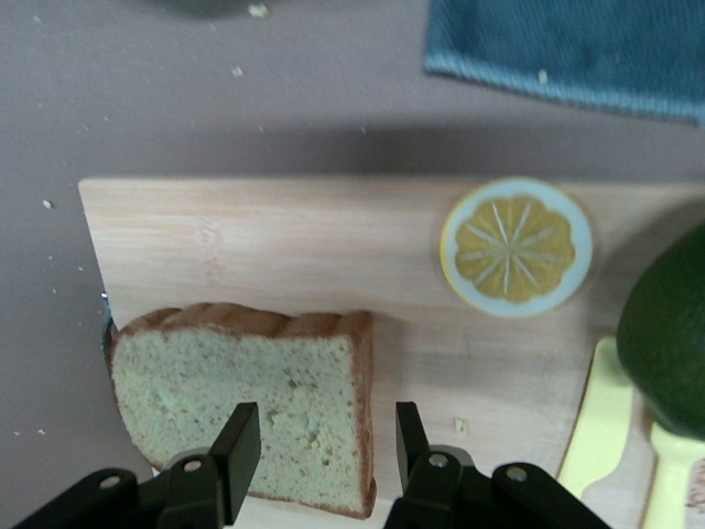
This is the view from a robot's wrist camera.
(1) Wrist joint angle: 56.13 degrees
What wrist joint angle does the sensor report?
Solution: The wrist joint angle is 56.13 degrees.
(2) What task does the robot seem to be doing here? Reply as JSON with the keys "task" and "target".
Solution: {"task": "reaching to grasp an item on the board", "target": "slice of bread"}
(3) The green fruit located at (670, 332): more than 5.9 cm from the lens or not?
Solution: yes
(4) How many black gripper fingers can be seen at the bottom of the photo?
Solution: Two fingers
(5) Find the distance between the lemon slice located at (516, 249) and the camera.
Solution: 17.2 cm
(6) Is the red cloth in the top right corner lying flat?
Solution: The cloth there is blue, not red.
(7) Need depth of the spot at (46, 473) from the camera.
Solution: 33.0 cm
